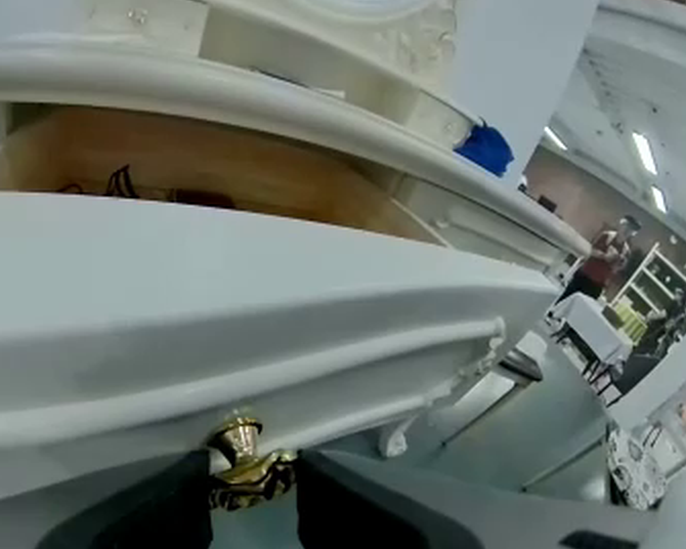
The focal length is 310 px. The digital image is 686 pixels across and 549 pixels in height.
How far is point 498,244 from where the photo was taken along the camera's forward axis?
0.417 meters

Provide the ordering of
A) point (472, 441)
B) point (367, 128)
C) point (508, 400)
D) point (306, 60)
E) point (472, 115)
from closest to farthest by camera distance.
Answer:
point (367, 128), point (306, 60), point (472, 115), point (508, 400), point (472, 441)

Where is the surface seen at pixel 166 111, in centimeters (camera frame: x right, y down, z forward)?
(-9.2, -9.4, 14.4)

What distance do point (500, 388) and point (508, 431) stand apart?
48.3 centimetres

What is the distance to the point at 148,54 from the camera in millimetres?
122

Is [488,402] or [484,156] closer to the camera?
[484,156]

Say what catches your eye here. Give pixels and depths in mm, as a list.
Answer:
- brass knob [248, 468]: 83 mm

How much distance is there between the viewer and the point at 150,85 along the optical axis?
127 mm

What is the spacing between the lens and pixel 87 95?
11.2 cm

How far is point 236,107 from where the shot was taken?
0.163 meters

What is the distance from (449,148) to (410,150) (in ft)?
1.497

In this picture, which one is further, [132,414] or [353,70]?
[353,70]

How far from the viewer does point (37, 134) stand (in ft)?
0.466

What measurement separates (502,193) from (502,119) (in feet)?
2.254

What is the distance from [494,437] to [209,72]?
154.8 cm

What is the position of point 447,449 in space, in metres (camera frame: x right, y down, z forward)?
(0.406, 0.616, 1.045)

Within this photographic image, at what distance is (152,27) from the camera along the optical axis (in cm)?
29.3

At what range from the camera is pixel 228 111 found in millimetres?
162
